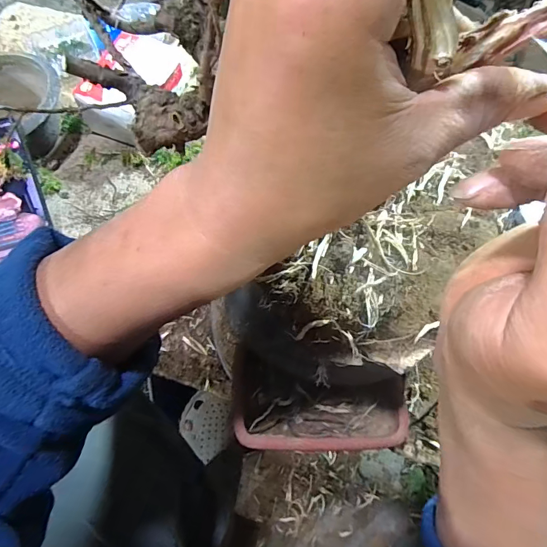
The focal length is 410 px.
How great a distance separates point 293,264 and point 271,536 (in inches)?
34.72

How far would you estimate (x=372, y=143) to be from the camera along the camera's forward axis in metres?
0.120

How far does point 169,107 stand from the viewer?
18.1 cm

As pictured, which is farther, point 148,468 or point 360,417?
point 148,468

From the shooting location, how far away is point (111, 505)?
38.0 centimetres

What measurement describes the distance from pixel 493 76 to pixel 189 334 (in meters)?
0.363

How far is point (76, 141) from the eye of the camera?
0.519m

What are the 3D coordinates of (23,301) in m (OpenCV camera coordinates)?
(-0.104, 0.011, 0.169)

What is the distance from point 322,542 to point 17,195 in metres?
0.922

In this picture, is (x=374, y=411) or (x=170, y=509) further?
(x=170, y=509)

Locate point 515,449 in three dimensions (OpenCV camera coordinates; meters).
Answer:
(0.099, 0.071, 0.179)

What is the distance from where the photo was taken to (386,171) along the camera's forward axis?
5.13 inches

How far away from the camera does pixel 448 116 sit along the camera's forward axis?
0.435 ft

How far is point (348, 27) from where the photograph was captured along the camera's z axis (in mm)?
96

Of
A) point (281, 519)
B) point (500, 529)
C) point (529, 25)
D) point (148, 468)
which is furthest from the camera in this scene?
point (281, 519)

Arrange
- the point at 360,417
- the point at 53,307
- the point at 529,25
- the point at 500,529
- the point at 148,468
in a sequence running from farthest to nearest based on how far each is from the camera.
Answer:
the point at 148,468 → the point at 360,417 → the point at 500,529 → the point at 53,307 → the point at 529,25

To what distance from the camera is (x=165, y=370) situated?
0.420m

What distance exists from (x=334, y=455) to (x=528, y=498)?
0.873m

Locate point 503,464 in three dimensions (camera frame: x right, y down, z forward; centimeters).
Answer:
(9.6, 7.9, 18.4)

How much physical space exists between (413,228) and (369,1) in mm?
208

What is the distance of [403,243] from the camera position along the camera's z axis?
280 millimetres

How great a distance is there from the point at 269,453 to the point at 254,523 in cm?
13.9

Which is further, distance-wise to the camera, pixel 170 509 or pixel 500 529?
pixel 170 509
